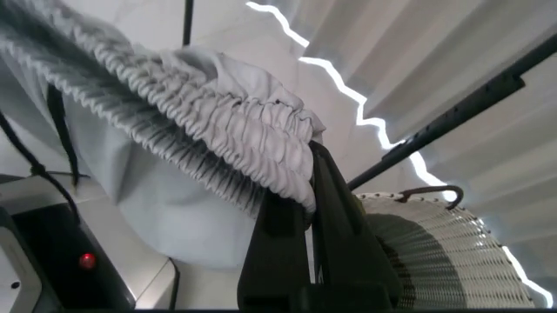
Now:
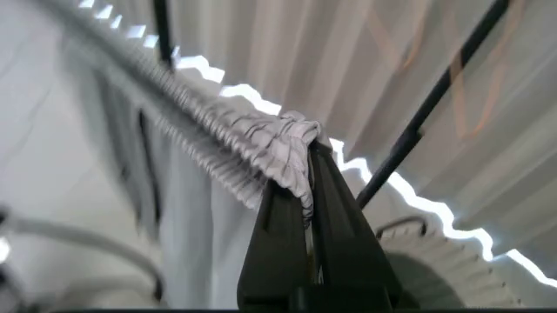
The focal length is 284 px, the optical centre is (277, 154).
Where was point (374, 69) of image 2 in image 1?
[434, 18]
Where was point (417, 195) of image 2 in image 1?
[427, 171]
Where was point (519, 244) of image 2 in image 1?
[514, 243]
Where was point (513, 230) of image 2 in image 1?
[514, 229]
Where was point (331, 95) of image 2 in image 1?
[372, 39]
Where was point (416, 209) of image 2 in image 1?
[424, 183]
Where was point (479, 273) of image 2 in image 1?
[493, 261]
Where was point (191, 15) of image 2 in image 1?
out of view
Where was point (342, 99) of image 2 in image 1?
[383, 47]
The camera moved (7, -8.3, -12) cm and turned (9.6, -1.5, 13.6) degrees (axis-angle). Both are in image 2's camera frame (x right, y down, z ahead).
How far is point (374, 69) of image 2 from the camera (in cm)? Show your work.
Same point in image 1: (434, 18)
Lens distortion: small
With the camera's turn undone = (434, 18) rotated by (-9.6, 1.5, -13.6) degrees = (403, 40)
Shift in x = 403 - 374 = 29 px
Pixels from centre = 403 - 277 = 126 px
Depth = (focal length * move right - pixels from centre * move ahead) / shift = (284 * 7 - 126 * (-12)) / 29 = (1988 - (-1512)) / 29 = 3500 / 29 = 120.7 cm
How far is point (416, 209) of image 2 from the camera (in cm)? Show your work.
Same point in image 1: (424, 183)
Lens distortion: small
With the camera's turn undone = (424, 183) rotated by (-9.6, 1.5, -13.6) degrees = (445, 195)
Shift in x = 445 - 416 = 29 px
Pixels from centre = 445 - 277 = 168 px
Depth = (focal length * move right - pixels from centre * move ahead) / shift = (284 * 7 - 168 * (-12)) / 29 = (1988 - (-2016)) / 29 = 4004 / 29 = 138.1 cm
